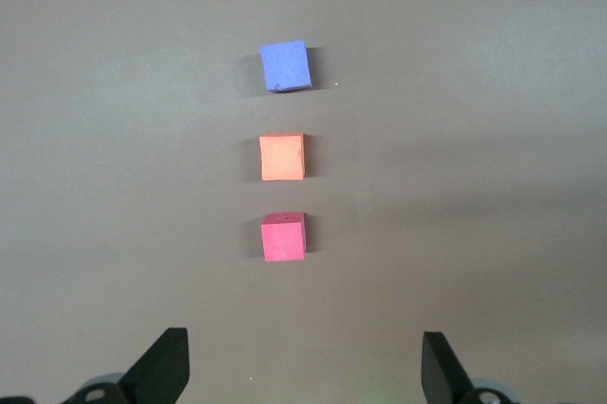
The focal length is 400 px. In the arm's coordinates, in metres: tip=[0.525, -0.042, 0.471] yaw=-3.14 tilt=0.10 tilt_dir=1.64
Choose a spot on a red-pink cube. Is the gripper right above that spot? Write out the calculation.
Red-pink cube: at (283, 229)
Spot straight below the gripper: (322, 186)
Error right in the image ≈ -0.059 m
Error up in the image ≈ -0.056 m
Image right, in the arm's axes = (cos(yaw), sin(yaw)) = (cos(-3.14), sin(-3.14)) = (-1.000, -0.002)
Image up, in the arm's axes = (-sin(yaw), cos(yaw)) = (0.002, -1.000)
Move = error right × image right + error up × image up = -0.059 × (-1.000, -0.002) + (-0.056) × (0.002, -1.000) = (0.059, 0.056) m
Target = tip + move = (0.525, -0.042) + (0.059, 0.056) = (0.584, 0.014) m
Distance to move = √(0.059² + 0.056²) = 0.081 m
Lined up (within 0.02 m)? 0.081 ≥ 0.02, so no
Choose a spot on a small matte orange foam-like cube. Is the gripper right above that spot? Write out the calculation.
Small matte orange foam-like cube: at (283, 150)
Spot straight below the gripper: (322, 186)
Error right in the image ≈ -0.053 m
Error up in the image ≈ 0.061 m
Image right, in the arm's axes = (cos(yaw), sin(yaw)) = (cos(-3.14), sin(-3.14)) = (-1.000, -0.002)
Image up, in the arm's axes = (-sin(yaw), cos(yaw)) = (0.002, -1.000)
Move = error right × image right + error up × image up = -0.053 × (-1.000, -0.002) + 0.061 × (0.002, -1.000) = (0.053, -0.061) m
Target = tip + move = (0.525, -0.042) + (0.053, -0.061) = (0.578, -0.103) m
Distance to move = √(0.053² + (-0.061)²) = 0.081 m
Lined up (within 0.02 m)? 0.081 ≥ 0.02, so no
